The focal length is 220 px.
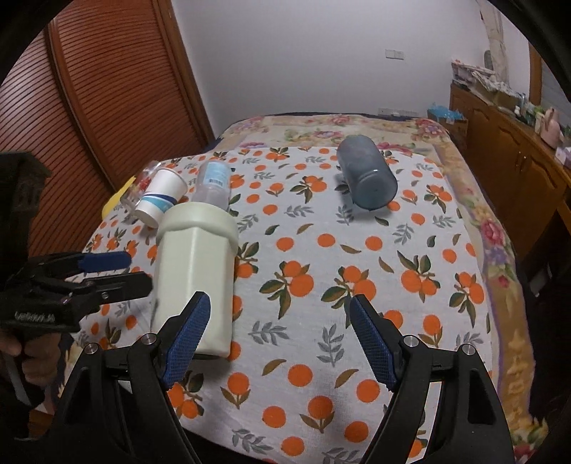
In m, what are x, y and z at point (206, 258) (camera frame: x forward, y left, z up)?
(0.180, 0.062, -0.019)

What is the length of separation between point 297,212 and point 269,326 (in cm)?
15.4

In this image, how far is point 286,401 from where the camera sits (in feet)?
0.484

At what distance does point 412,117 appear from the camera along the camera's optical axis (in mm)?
1075

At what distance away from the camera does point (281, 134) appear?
43.40 inches

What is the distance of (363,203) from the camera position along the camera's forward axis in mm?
261

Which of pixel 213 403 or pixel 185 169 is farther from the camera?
pixel 185 169

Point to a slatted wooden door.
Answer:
(107, 89)

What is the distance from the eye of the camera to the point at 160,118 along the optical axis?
3.003 feet

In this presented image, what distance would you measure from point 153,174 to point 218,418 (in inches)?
15.86

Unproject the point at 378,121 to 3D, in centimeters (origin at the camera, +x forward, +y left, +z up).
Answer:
(108.3, -59.2, 68.7)

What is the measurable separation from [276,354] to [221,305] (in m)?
0.068

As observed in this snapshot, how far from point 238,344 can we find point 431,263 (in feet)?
0.733

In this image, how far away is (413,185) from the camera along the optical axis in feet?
0.960

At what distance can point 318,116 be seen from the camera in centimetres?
124.3

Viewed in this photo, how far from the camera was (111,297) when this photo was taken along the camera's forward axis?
107mm

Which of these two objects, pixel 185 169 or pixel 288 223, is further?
pixel 185 169

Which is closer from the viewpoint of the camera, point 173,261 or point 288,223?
point 173,261
